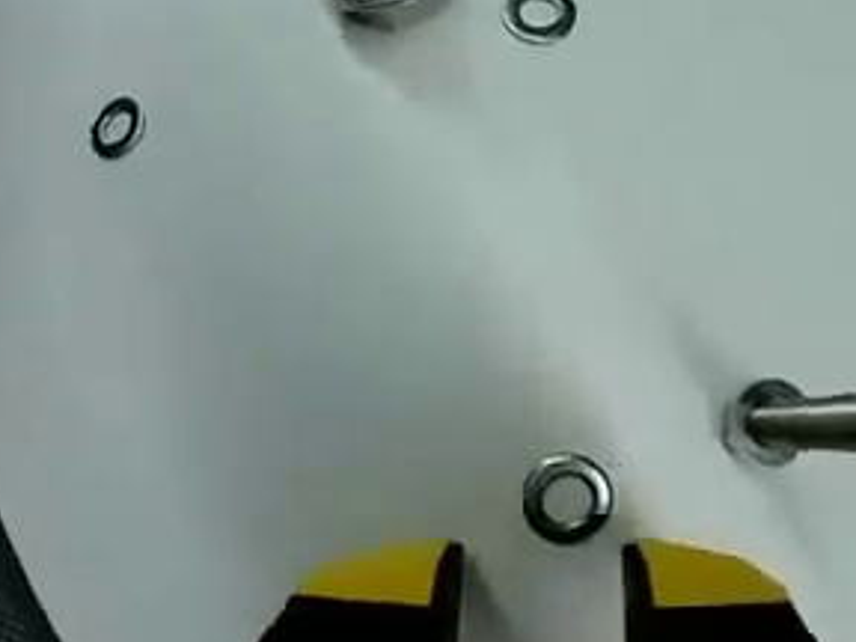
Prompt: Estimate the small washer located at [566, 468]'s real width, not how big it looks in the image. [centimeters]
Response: 2.0

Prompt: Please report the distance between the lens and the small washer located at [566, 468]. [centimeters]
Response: 13.2

